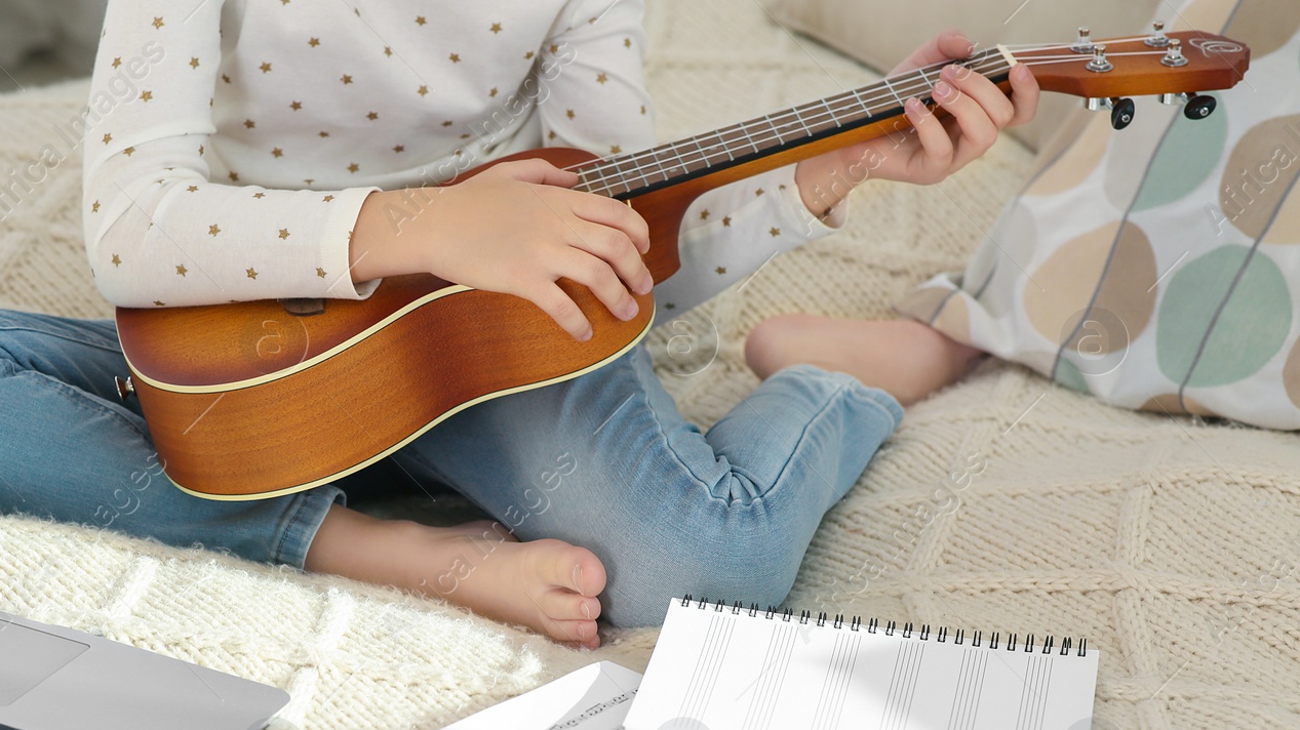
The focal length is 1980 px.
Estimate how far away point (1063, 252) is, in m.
1.238
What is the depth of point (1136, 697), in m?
0.951
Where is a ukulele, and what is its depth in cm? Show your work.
Location: (501, 343)
Edge pixels: (156, 442), (1223, 40)
Size in the image = √((1223 − 156)² + (442 − 40)²) = 1140 px
Physical size ≈ 61.9 cm
Distance from the camera = focal length × physical size ÷ size in the image = 1980 × 61.9 ÷ 1140 = 107.5 cm
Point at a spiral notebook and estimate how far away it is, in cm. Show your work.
Location: (870, 699)
Edge pixels: (647, 676), (1087, 722)
Size in the image = √((1087 − 647)² + (722 − 676)²) = 442 px
Physical size ≈ 21.0 cm
Distance from the camera = focal length × physical size ÷ size in the image = 1980 × 21.0 ÷ 442 = 94.1 cm
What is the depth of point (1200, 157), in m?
1.184
